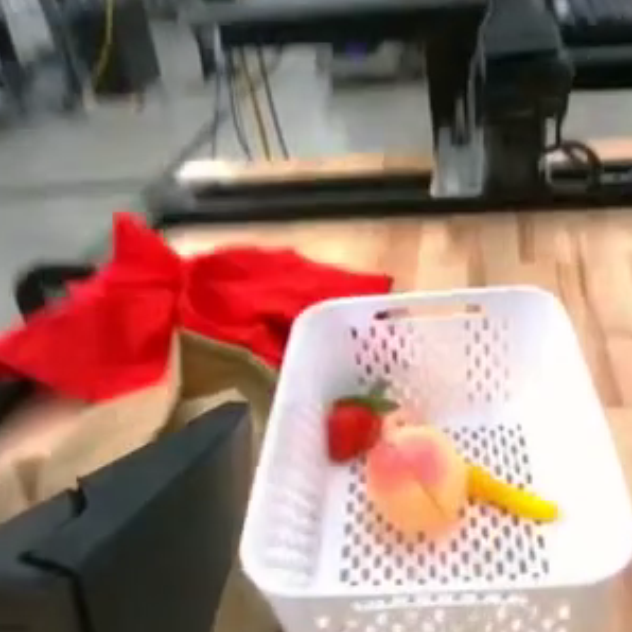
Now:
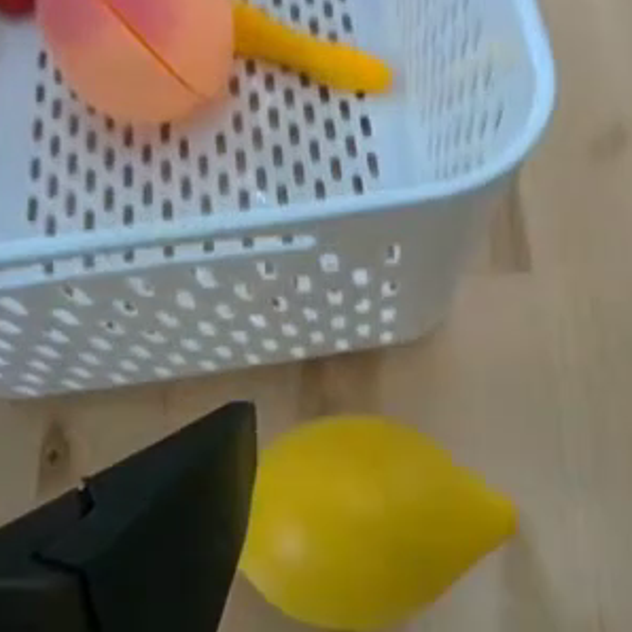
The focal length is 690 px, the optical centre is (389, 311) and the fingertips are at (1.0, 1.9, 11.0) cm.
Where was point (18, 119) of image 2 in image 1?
[337, 521]
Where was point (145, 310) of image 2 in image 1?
[435, 631]
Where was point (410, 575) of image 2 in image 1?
out of view
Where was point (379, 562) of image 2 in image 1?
out of view
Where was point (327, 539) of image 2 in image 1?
out of view
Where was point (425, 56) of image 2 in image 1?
[577, 503]
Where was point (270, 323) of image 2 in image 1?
out of view
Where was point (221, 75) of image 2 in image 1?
[457, 506]
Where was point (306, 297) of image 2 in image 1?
out of view
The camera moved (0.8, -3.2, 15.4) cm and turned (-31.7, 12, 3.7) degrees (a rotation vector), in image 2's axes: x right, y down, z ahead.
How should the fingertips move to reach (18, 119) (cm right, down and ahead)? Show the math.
Match in image 1: (337, 521)
Lens distortion: small
Without the rotation = (337, 521) rotated by (31.7, -12, -3.7) degrees = (186, 136)
Disparity in x = 186 - 18 = 168 px
Pixels from centre = 186 - 389 = -203 px
Depth = (focal length · move right - pixels from centre · move ahead) / disparity = (690 · 0.8 - (-203) · 15.4) / 168 = (552 - (-3126.2)) / 168 = 3678.2 / 168 = 21.9 cm
Right of the camera ≈ -11.9 cm
Down from the camera ≈ -6.2 cm
Offset = (right, down, depth) - fingertips = (-11.9, -6.2, 21.9) - (1.0, 1.9, 11.0) = (-12.9, -8.1, 10.9) cm
Between the fingers? no
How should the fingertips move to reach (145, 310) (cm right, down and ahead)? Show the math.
Match in image 1: (435, 631)
Lens distortion: small
Without the rotation = (435, 631) rotated by (31.7, -12, -3.7) degrees = (295, 229)
Disparity in x = 295 - 145 = 150 px
Pixels from centre = 295 - 389 = -94 px
Depth = (focal length · move right - pixels from centre · move ahead) / disparity = (690 · 0.8 - (-94) · 15.4) / 150 = (552 - (-1447.6)) / 150 = 1999.6 / 150 = 13.3 cm
Right of the camera = (x - centre x) · depth / focal length = (145 - 389) · 13.3 / 690 = -4.7 cm
Down from the camera = (y - centre y) · depth / focal length = (310 - 311) · 13.3 / 690 = 0.0 cm
Offset = (right, down, depth) - fingertips = (-4.7, 0.0, 13.3) - (1.0, 1.9, 11.0) = (-5.7, -1.9, 2.3) cm
Between the fingers? no
